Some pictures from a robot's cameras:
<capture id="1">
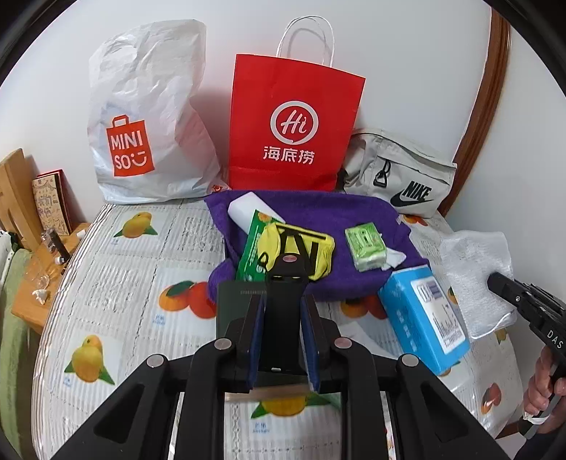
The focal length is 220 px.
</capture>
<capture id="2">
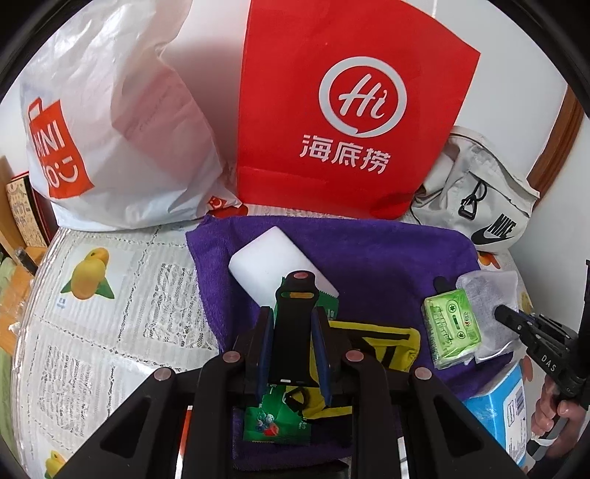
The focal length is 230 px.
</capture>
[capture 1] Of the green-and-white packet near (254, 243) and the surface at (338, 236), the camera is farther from the surface at (338, 236).
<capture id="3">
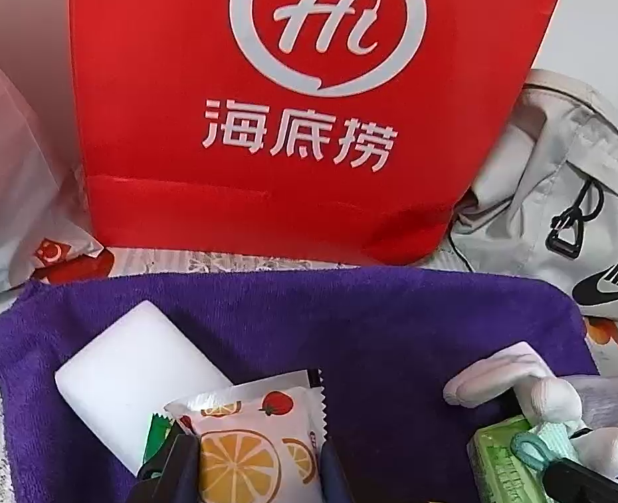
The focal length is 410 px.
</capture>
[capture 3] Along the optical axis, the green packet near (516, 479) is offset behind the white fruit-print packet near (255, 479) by 2.1 in.
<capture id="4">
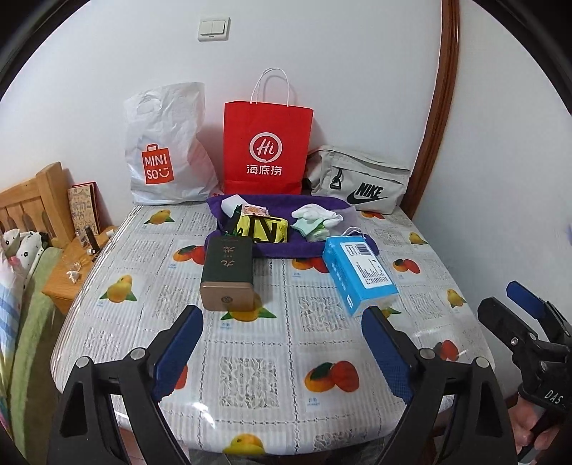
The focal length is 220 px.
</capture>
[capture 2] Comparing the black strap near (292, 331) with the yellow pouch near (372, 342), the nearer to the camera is the black strap.
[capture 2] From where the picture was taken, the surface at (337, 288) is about 8.6 in away.
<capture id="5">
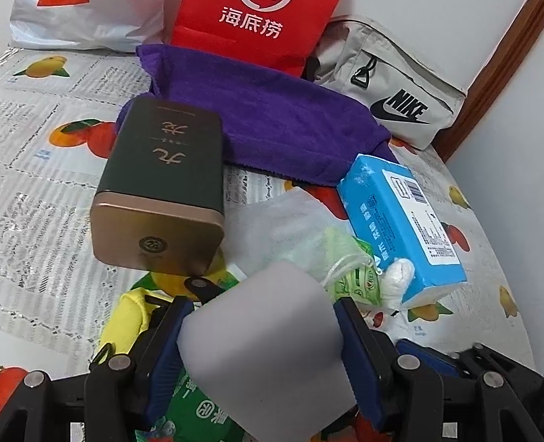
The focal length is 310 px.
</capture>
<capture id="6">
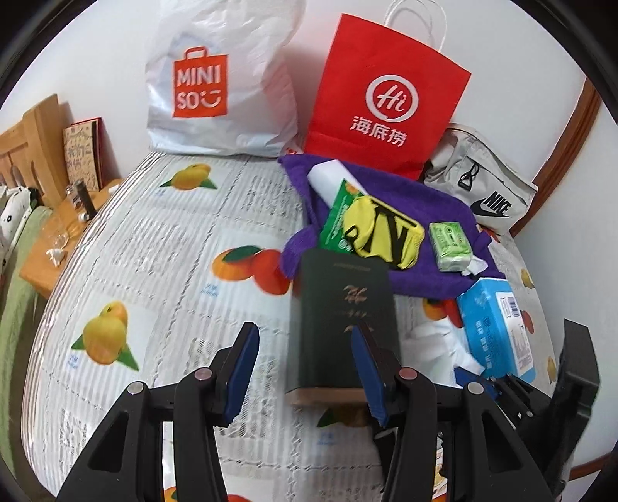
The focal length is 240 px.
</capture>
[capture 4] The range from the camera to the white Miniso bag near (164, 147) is 16.6 in.
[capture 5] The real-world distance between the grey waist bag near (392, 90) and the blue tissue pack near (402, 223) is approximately 13.5 in.
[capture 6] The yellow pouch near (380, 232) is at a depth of 10.5 in.
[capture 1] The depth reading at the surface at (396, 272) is 10.9 in.
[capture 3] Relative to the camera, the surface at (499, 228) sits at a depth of 11.5 in.
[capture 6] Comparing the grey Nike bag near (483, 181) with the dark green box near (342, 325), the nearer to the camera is the dark green box.
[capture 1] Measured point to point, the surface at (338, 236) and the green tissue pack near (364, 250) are 2.8 in apart.
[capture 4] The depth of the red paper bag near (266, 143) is 20.8 in.
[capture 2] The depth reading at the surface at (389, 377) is 2.6 in.
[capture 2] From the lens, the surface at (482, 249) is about 12.2 in away.
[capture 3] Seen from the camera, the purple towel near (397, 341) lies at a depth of 9.2 in.
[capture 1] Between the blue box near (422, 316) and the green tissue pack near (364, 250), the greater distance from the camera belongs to the green tissue pack.
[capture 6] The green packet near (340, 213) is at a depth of 10.6 in.
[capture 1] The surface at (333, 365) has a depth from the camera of 2.6 in.
